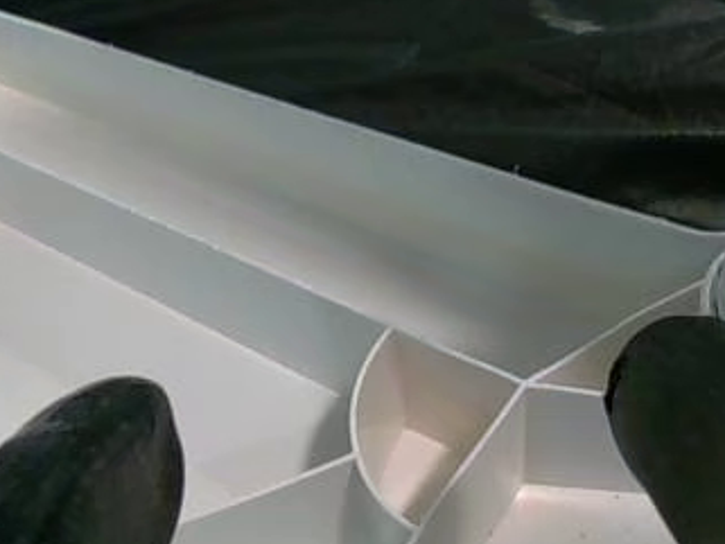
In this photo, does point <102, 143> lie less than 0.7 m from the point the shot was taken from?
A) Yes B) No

A)

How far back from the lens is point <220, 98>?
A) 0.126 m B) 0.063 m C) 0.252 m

C)

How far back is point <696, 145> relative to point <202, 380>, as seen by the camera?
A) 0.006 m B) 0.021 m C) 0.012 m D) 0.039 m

D)

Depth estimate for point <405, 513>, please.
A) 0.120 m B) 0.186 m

B)

